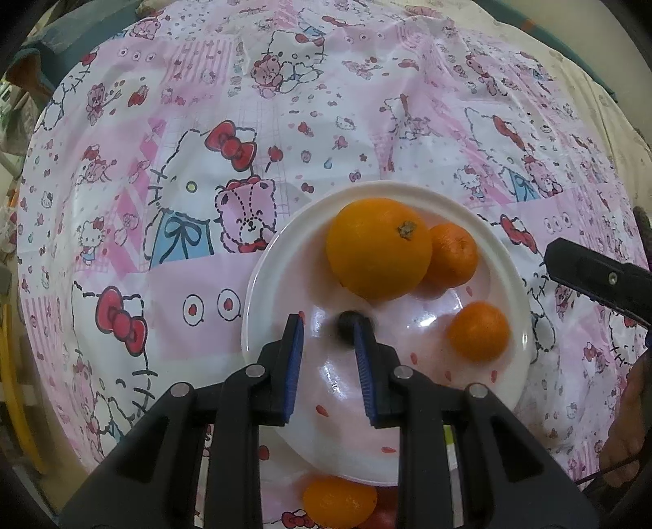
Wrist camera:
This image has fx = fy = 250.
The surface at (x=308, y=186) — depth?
approximately 170 millimetres

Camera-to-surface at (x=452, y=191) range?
approximately 190 millimetres

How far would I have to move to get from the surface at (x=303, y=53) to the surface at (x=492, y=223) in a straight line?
approximately 280 millimetres

